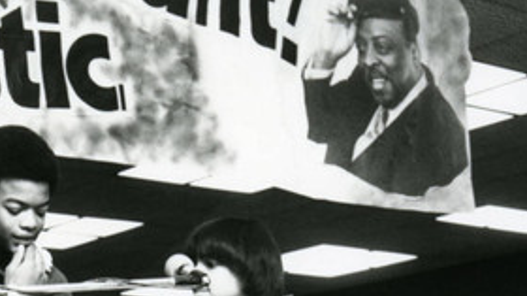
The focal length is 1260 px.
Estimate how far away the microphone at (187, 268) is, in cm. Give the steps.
Edges: (167, 258), (208, 284)
Physical size across the view ≈ 7.4 cm
Size in pixels = √((208 − 167)² + (284 − 258)²) = 49 px
Depth = focal length × physical size / size in pixels = 1260 × 7.4 / 49 = 190.3 cm
